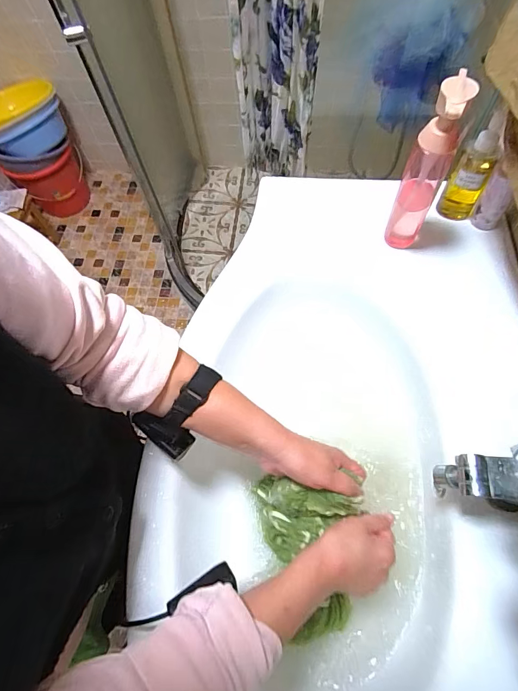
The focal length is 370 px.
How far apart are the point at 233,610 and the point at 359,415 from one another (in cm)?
33.5

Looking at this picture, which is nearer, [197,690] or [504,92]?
[197,690]

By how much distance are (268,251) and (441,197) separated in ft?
1.021

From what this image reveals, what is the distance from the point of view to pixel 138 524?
1.473 feet

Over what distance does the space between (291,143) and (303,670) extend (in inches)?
31.14

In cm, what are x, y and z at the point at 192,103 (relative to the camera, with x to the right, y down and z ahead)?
(-32.2, -118.0, 177.6)

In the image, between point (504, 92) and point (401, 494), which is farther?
point (401, 494)

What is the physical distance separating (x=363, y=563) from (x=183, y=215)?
176.5 centimetres

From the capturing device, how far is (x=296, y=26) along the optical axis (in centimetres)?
50.2

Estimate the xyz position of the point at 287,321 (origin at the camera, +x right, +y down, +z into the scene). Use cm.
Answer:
(4.5, -3.8, 58.2)

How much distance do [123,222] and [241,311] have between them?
5.509ft

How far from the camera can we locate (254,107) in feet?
2.019

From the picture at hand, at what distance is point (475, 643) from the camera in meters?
0.411

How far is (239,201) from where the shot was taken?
1.950 m

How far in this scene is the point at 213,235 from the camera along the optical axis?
1803mm

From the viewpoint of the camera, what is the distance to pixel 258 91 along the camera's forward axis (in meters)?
0.603

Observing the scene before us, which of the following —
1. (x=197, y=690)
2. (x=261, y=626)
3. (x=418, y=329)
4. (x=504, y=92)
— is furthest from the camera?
(x=418, y=329)

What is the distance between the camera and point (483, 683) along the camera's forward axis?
1.291 feet

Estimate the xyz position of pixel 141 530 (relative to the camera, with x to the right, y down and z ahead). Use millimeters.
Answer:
(-138, 218, 446)

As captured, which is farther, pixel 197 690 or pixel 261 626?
pixel 261 626

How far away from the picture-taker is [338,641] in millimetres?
475

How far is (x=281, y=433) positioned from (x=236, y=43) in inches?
21.20

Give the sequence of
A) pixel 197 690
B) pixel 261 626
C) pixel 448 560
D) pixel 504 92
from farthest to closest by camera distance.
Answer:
1. pixel 448 560
2. pixel 504 92
3. pixel 261 626
4. pixel 197 690
